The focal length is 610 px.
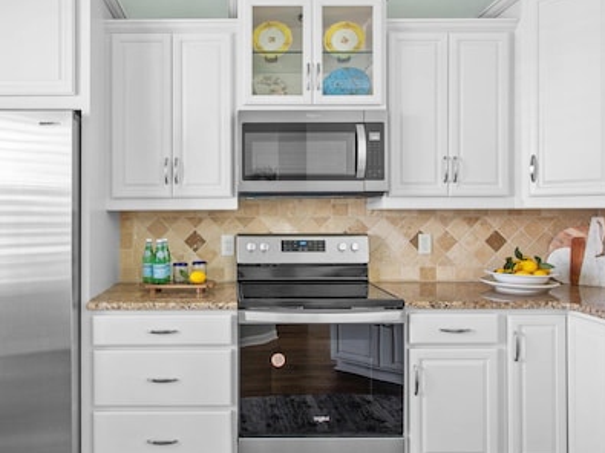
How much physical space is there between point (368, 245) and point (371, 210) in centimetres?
22

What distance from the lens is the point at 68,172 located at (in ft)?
8.17

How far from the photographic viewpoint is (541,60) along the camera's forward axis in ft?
9.74

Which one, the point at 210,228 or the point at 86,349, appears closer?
the point at 86,349

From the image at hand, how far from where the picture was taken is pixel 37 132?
247cm

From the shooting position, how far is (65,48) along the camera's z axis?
255 cm

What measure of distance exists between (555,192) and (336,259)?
112 centimetres

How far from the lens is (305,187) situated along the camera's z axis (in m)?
2.98

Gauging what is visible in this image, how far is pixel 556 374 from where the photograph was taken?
2.79 meters

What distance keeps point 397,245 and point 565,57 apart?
126 cm

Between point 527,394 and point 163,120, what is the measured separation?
213 cm

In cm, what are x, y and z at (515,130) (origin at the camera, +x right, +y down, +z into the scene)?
(107, -48, 314)

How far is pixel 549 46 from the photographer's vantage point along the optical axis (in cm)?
294

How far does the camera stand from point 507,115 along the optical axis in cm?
314

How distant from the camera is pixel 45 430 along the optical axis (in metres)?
2.53

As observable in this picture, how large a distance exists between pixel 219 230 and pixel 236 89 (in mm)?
796

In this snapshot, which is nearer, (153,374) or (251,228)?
(153,374)

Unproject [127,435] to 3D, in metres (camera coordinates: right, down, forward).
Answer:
(-0.77, 0.92, 2.66)

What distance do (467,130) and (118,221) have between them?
1.91m

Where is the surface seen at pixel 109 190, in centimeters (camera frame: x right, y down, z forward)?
(-97, -18, 298)

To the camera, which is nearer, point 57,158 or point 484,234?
point 57,158
